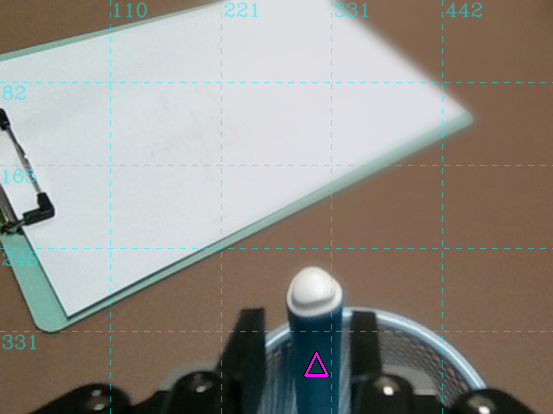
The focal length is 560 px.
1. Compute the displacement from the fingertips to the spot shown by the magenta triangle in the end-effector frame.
Head 2 mm right, 0 mm down and 11 mm back.
